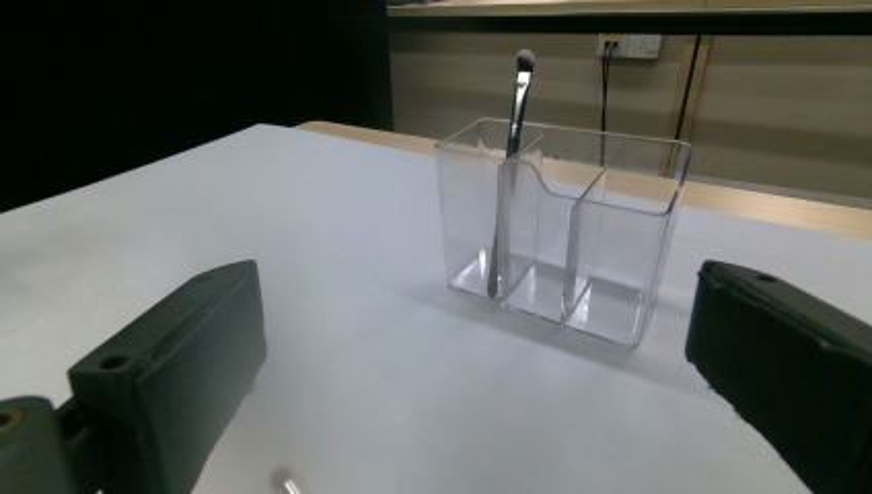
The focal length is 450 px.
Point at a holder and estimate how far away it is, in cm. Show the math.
Pixel: (558, 210)
Edges: (440, 190), (668, 247)
Span in pixels = √((668 − 440)² + (247 − 190)²) = 235 px
True span ≈ 12.6 cm
Depth = focal length × true span ÷ span in pixels = 450 × 12.6 ÷ 235 = 24.1 cm
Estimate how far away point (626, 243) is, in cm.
21.6
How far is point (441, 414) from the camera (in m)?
0.220
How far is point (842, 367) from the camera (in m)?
0.056
